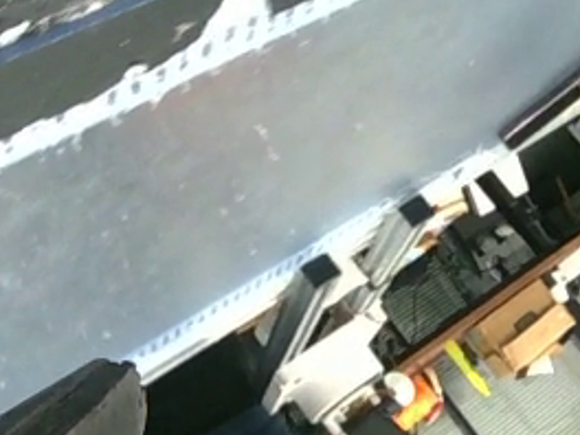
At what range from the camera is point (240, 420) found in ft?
3.40

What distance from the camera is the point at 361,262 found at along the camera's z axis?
90.5 cm

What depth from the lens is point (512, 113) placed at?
0.78 m

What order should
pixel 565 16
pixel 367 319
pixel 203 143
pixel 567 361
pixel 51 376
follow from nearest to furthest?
pixel 203 143
pixel 51 376
pixel 565 16
pixel 367 319
pixel 567 361

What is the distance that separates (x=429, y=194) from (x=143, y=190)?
0.44 meters

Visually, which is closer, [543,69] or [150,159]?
[150,159]

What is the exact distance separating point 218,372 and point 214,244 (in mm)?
480

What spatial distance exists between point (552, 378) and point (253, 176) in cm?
299.1

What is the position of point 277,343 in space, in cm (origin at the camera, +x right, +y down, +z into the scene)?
(-1.1, 13.5, 92.5)

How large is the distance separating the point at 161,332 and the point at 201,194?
0.20m

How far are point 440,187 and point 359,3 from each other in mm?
431

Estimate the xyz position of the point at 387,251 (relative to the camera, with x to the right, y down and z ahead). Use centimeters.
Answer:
(9.8, 3.4, 85.0)

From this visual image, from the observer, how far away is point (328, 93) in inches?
19.05

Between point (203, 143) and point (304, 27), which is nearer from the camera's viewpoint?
point (304, 27)

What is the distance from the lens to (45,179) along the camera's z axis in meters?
0.38

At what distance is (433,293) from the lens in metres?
3.47

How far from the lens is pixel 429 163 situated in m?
0.74

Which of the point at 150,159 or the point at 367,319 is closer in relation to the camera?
the point at 150,159

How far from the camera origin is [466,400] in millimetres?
3330

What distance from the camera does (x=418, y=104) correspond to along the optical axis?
0.59 m

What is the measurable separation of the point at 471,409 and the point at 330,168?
9.559ft

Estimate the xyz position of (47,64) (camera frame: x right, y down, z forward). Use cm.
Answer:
(-8.3, -5.3, 31.4)

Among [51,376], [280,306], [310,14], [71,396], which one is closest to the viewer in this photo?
[71,396]
